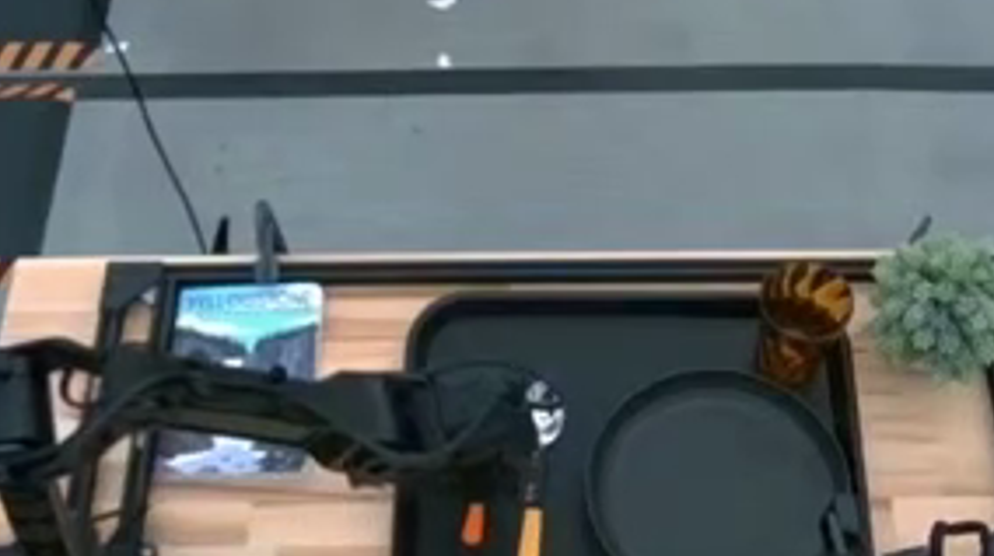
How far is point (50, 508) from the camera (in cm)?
80.1
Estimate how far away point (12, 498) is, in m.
0.773
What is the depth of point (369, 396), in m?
0.835
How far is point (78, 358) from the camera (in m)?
0.731
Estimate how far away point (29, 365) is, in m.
0.714
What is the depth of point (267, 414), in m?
0.767
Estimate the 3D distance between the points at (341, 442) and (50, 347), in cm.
20.2
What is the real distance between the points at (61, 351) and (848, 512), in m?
0.559
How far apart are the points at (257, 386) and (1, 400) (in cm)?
15.9
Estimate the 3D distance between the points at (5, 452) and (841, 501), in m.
0.570
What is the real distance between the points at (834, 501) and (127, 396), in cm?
49.8
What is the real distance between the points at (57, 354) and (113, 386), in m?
0.058
